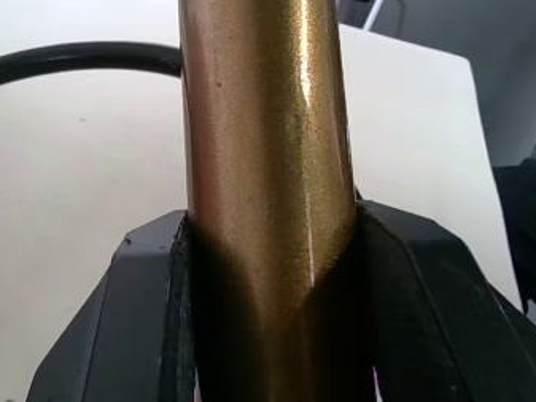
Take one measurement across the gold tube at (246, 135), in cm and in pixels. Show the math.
Actual size: about 2.3 cm
Opposite edges: (188, 138), (345, 132)
Size in pixels = sqrt((345 - 188)^2 + (138 - 132)^2) = 157 px
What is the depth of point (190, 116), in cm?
9.6
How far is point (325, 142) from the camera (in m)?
0.091
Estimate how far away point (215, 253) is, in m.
0.088
